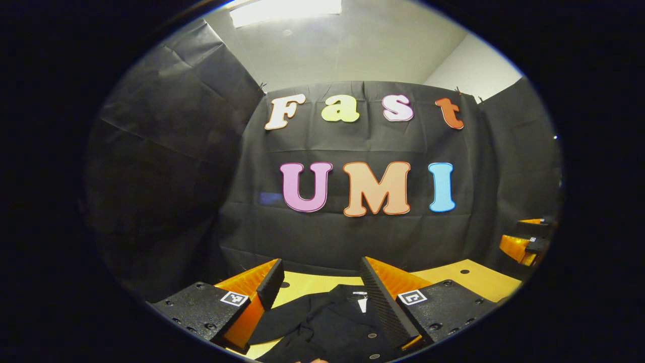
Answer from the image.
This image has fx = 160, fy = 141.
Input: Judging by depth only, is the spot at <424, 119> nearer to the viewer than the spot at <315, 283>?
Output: nope
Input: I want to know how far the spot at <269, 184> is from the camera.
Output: ~34.7 inches
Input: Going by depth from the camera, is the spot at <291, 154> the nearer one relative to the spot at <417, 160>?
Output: nope
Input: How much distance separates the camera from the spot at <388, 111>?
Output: ~29.9 inches
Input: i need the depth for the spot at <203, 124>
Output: ~22.2 inches
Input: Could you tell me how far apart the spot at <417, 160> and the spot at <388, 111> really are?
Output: ~13.9 inches
